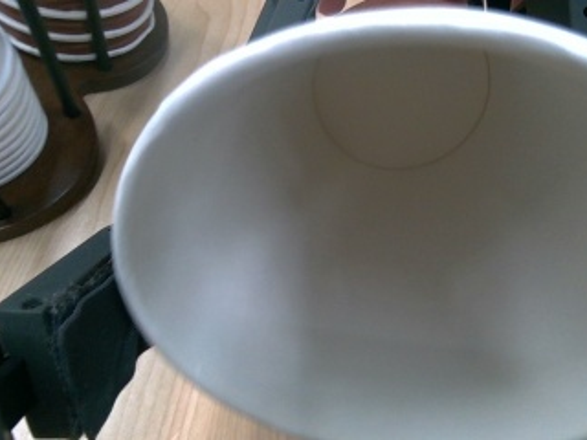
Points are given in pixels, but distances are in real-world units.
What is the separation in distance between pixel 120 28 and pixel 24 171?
9.3 centimetres

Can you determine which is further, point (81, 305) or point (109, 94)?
point (109, 94)

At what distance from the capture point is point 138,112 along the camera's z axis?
9.64 inches

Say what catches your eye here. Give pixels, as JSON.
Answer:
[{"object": "cup", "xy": [415, 230]}]

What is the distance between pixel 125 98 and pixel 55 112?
0.041 metres

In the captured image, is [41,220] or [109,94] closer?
[41,220]

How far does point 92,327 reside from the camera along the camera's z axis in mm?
58

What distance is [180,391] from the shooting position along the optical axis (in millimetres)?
182

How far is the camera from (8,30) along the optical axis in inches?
8.74

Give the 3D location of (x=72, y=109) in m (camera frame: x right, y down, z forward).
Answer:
(-0.115, -0.058, 0.216)

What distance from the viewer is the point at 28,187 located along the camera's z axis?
0.198m

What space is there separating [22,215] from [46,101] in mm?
67

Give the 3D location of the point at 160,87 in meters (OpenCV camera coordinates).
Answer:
(-0.083, -0.084, 0.257)

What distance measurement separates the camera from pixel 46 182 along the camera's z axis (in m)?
0.202

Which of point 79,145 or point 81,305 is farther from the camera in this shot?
point 79,145

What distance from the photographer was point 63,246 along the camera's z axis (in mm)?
201

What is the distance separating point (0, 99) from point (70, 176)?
1.79 inches

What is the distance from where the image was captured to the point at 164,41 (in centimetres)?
26.2
